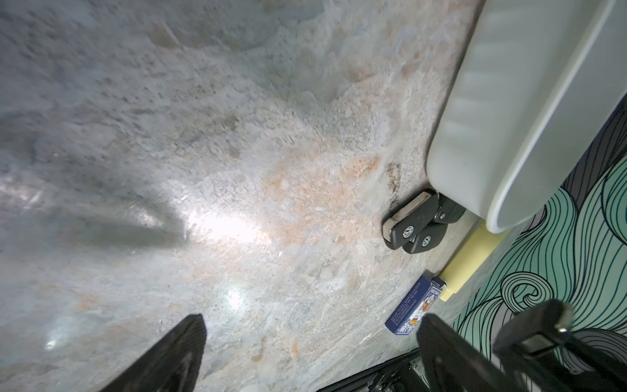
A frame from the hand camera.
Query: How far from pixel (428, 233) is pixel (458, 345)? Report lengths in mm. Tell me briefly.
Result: About 169 millimetres.
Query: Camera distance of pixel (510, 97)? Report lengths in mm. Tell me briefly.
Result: The camera is 127 millimetres from pixel (510, 97).
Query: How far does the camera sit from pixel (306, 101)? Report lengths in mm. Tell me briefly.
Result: 113 millimetres or so.
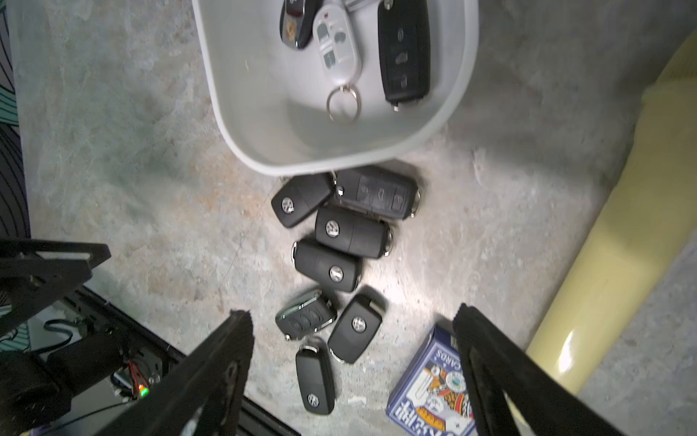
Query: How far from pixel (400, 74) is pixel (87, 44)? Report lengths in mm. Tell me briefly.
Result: About 402 millimetres.
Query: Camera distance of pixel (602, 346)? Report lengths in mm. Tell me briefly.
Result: The camera is 147 millimetres from pixel (602, 346).
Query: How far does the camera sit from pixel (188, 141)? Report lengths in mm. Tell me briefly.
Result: 268 millimetres or so.
